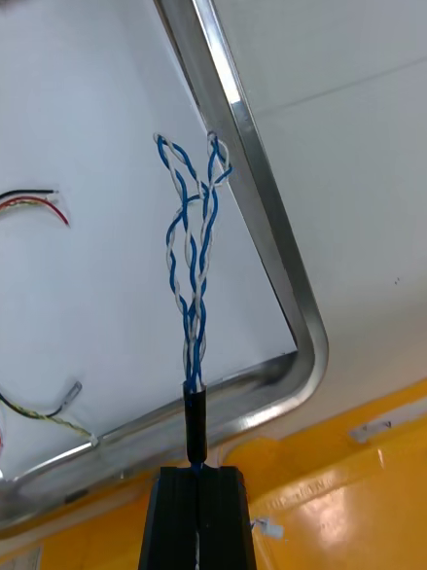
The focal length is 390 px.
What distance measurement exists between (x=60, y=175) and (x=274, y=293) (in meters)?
0.15

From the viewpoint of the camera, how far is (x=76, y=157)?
0.748ft

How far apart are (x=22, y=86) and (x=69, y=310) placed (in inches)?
5.29

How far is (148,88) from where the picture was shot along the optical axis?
9.10 inches

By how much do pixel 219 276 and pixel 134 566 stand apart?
0.17 metres

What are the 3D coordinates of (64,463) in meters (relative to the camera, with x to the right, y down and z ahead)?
(-0.097, 0.117, 0.244)

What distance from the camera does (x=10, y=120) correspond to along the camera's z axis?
0.717ft

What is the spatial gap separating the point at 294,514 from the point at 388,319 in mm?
163

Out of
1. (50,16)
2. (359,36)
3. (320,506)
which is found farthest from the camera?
(320,506)

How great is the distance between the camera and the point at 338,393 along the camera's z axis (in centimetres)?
28.6

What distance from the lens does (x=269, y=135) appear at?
25.2cm

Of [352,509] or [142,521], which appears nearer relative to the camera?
[142,521]

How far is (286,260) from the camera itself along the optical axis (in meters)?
0.23

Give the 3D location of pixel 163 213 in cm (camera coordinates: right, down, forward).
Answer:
(-3.1, -4.5, 24.2)

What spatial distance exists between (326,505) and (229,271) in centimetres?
19.8

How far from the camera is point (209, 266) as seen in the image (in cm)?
25.1

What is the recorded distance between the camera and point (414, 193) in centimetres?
27.7

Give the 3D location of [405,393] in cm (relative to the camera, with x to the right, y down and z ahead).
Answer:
(14.2, 8.0, 28.7)

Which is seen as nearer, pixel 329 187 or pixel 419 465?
pixel 329 187

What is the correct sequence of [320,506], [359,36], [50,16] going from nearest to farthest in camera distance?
1. [50,16]
2. [359,36]
3. [320,506]

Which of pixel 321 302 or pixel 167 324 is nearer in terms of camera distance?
pixel 167 324

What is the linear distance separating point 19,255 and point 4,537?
0.17 metres

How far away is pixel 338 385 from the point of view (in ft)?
0.94
